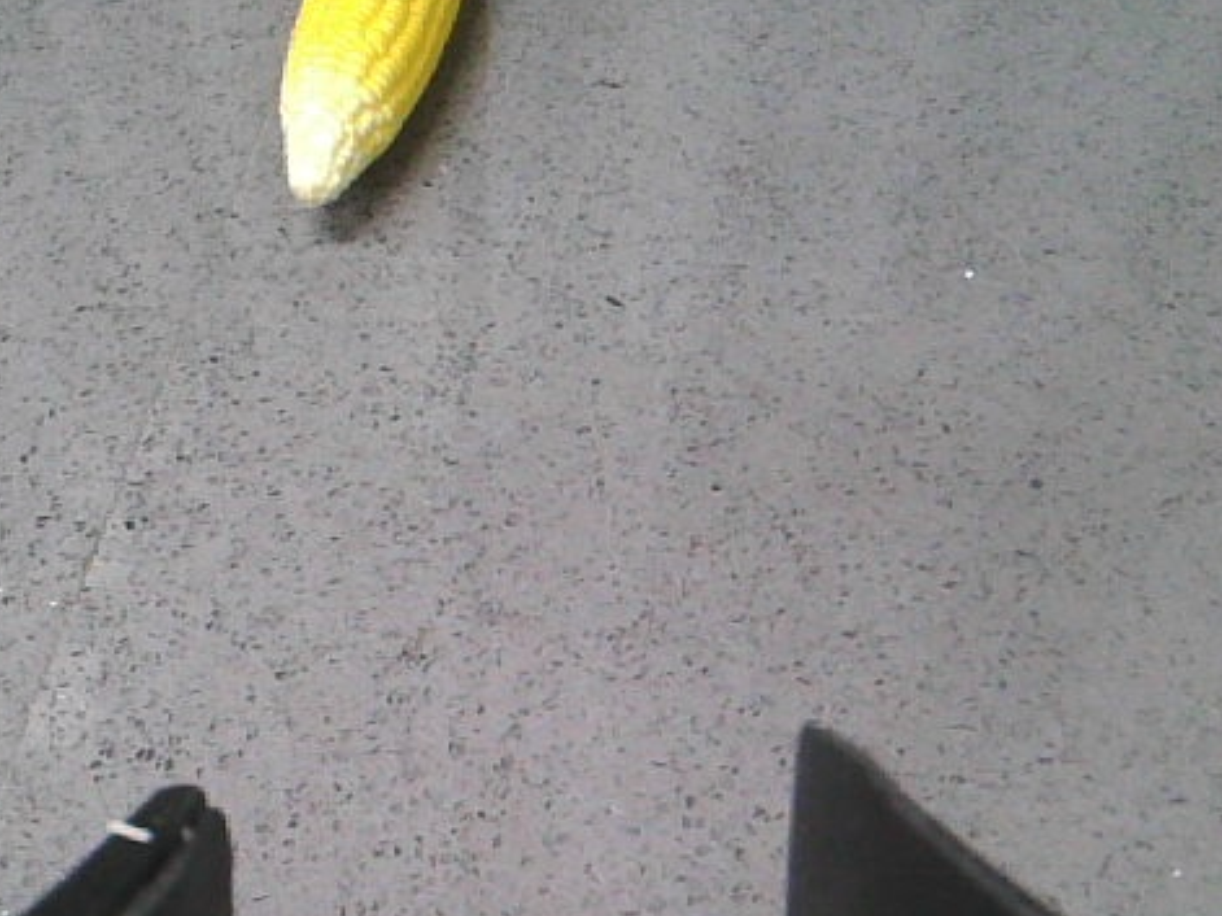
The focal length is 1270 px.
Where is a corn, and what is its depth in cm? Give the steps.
Pixel: (374, 45)
Opposite edges: (294, 26), (432, 80)
Apparent size = √((432 − 294)² + (80 − 26)²) = 148 px
Physical size ≈ 4.5 cm
Distance = focal length × physical size ÷ apparent size = 1270 × 4.5 ÷ 148 = 38.6 cm
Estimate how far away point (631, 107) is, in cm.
43.3
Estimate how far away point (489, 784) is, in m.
0.28
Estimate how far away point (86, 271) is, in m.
0.38
